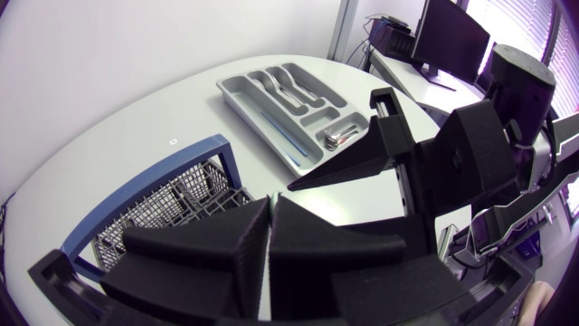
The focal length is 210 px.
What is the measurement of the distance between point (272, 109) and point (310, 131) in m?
0.121

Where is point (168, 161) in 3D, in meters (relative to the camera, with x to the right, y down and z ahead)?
(-0.092, 0.011, 0.151)

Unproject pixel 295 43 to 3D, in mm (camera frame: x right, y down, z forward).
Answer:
(74, -536, 964)

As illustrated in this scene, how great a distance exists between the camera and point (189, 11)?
0.490 metres

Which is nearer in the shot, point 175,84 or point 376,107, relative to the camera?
point 376,107

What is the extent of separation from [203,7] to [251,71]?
282 mm

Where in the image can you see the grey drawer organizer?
[238, 98]

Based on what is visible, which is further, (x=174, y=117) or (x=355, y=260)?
(x=174, y=117)

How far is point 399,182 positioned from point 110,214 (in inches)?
8.65

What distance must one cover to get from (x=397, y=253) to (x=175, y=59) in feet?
2.379

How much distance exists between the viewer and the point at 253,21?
0.697m

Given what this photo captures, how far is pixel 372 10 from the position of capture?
1.172 metres

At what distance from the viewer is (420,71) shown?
101.9cm

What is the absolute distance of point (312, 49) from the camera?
3.587 ft

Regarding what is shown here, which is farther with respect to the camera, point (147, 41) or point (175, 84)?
point (175, 84)

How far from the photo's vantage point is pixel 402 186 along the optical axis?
128 millimetres

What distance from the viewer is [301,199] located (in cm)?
38.4

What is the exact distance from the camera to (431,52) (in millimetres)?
833
